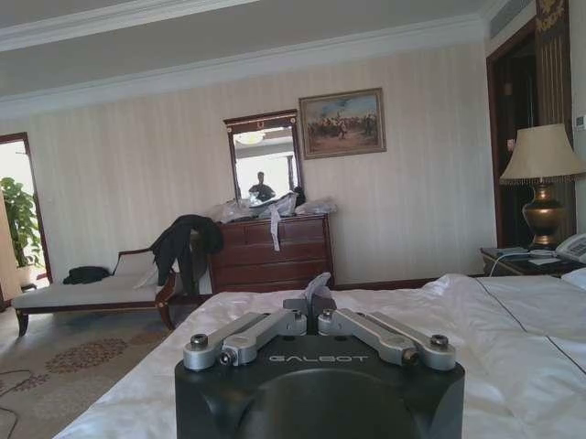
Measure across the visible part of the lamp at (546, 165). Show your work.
Actual span ≈ 58.0 cm
Edges: (525, 220), (562, 125)
Span in pixels = √((562 - 525)² + (220 - 125)²) = 102 px
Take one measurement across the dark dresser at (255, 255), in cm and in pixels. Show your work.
Actual span ≈ 114.9 cm
Edges: (209, 260), (331, 249)
Span in pixels = √((331 - 209)² + (260 - 249)²) = 122 px
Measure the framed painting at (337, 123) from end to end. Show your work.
Actual span ≈ 80.7 cm
Edges: (302, 127), (384, 119)
Span in pixels = √((384 - 302)² + (127 - 119)²) = 82 px
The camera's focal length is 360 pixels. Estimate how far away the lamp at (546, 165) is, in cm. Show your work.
Distance from the camera = focal length · actual span / span in pixels = 360 · 58.0 / 102 = 204.7 cm
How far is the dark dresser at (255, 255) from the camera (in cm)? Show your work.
Distance from the camera = focal length · actual span / span in pixels = 360 · 114.9 / 122 = 339.0 cm
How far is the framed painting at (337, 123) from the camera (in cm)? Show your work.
Distance from the camera = focal length · actual span / span in pixels = 360 · 80.7 / 82 = 354.3 cm
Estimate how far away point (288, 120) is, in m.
3.582
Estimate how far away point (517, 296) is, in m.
1.273
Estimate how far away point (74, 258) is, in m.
4.170
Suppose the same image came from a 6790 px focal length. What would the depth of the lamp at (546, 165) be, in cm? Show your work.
Distance from the camera = focal length · actual span / span in pixels = 6790 · 58.0 / 102 = 3861.0 cm
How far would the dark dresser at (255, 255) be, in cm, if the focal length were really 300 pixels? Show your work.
Distance from the camera = focal length · actual span / span in pixels = 300 · 114.9 / 122 = 282.5 cm
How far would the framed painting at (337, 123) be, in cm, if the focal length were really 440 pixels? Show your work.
Distance from the camera = focal length · actual span / span in pixels = 440 · 80.7 / 82 = 433.0 cm
